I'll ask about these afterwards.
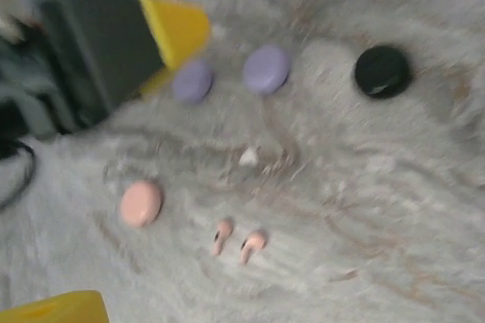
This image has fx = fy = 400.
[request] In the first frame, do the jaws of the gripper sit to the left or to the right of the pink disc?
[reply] right
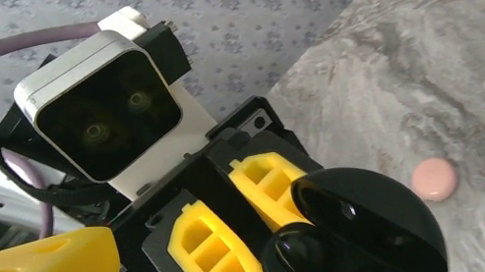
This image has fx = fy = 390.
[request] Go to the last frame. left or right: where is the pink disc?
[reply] right
